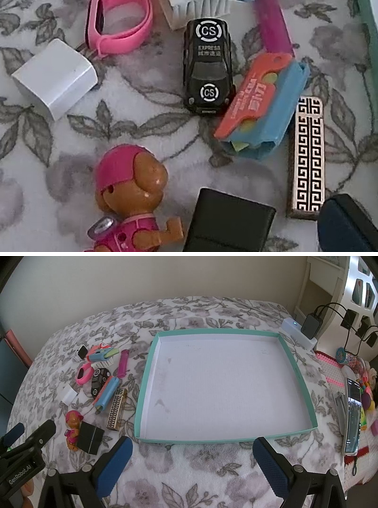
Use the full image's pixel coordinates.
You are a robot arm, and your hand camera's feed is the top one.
Operator: Which has the lower depth value, the teal-rimmed white tray located at 376,51 or the pink toy dog located at 130,214?
Robot: Looking at the teal-rimmed white tray located at 376,51 and the pink toy dog located at 130,214, the camera sits closer to the pink toy dog.
Operator: How much distance separates the camera from the white cube adapter located at 54,79?
Robot: The range from the camera to the white cube adapter located at 54,79 is 25.6 centimetres.
Operator: Jaw opening for the black toy car located at 207,65?
Robot: The real-world width of the black toy car located at 207,65 is close to 3.3 centimetres.
